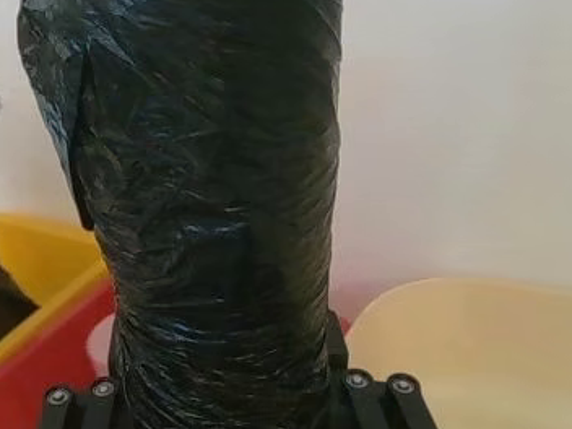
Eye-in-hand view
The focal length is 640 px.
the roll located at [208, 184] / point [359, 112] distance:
26.8 centimeters
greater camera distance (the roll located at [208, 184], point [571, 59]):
point [571, 59]
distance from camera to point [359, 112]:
35.4 centimeters
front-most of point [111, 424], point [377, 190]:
point [111, 424]
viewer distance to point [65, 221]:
52.2 centimeters
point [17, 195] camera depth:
54.4 centimeters
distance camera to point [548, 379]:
37.2 centimeters
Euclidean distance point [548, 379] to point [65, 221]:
37.0 centimeters
